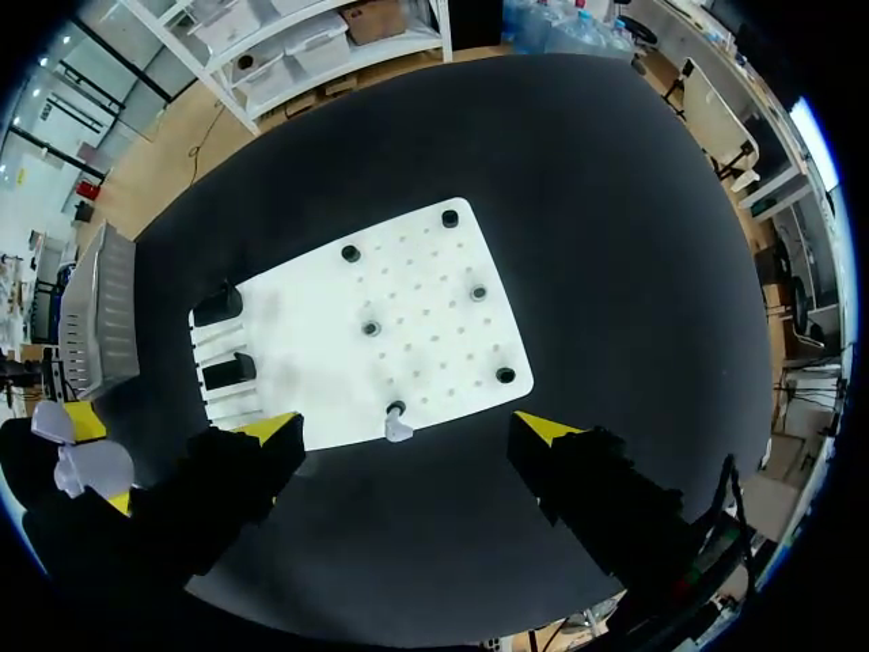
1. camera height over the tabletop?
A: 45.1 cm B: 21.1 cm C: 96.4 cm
B: 21.1 cm
